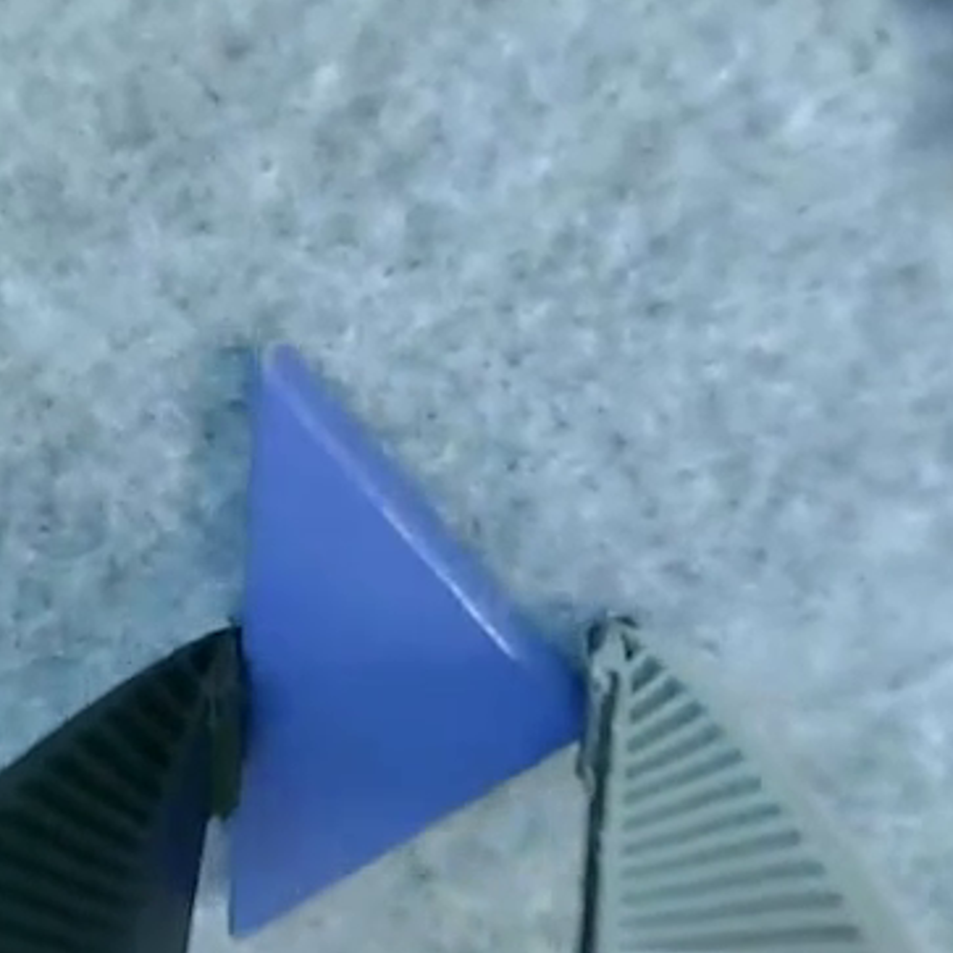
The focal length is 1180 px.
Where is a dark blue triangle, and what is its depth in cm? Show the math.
Location: (355, 615)
Edge pixels: (242, 639), (562, 649)
Apparent size = √((562 − 242)² + (649 − 639)²) = 320 px
Physical size ≈ 3.1 cm
Depth = focal length × physical size / apparent size = 1180 × 3.1 / 320 = 11.4 cm
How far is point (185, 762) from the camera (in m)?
0.103
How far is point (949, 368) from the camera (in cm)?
10.4
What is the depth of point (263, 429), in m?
0.105
